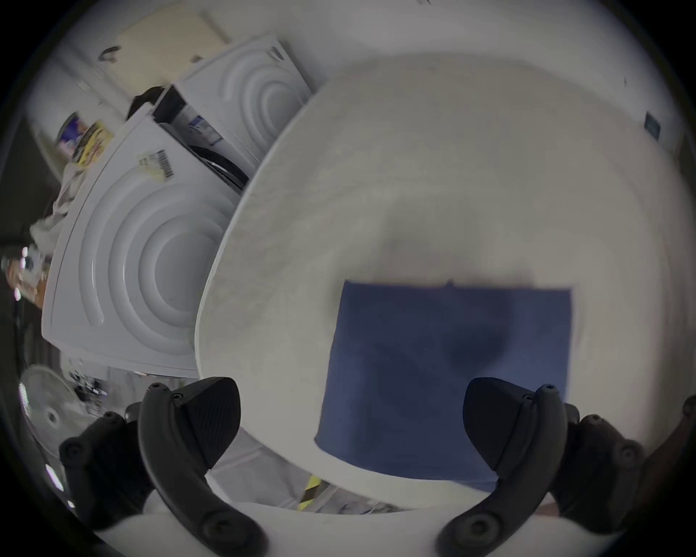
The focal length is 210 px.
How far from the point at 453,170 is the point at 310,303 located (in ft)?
0.860

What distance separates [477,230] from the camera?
20.4cm

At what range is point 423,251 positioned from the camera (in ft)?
0.722

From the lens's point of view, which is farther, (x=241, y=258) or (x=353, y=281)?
(x=241, y=258)

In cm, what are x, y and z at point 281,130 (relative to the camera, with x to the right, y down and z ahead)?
(-25.2, -56.0, 61.8)

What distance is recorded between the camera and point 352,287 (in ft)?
0.734

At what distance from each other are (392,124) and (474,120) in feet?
0.502

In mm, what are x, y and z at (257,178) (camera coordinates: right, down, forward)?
(-203, -223, 396)

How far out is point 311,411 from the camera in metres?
0.211

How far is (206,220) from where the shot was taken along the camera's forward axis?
0.466m

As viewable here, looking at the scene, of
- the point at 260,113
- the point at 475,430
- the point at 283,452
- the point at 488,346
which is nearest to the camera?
the point at 475,430

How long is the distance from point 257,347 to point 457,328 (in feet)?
0.836

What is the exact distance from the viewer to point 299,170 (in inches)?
13.54

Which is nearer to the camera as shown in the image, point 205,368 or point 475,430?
point 475,430

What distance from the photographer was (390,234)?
0.241m

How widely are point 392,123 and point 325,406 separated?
1.455ft

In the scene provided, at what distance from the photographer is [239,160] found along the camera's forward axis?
530 mm

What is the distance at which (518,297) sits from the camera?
16.6cm

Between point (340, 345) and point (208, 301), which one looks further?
point (208, 301)

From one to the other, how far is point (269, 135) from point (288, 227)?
0.540 metres

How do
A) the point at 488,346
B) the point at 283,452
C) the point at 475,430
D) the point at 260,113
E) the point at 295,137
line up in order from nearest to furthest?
1. the point at 475,430
2. the point at 488,346
3. the point at 283,452
4. the point at 295,137
5. the point at 260,113

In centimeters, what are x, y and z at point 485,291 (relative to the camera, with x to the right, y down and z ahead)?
(14.1, 1.2, 18.2)

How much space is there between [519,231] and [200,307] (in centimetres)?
53.4
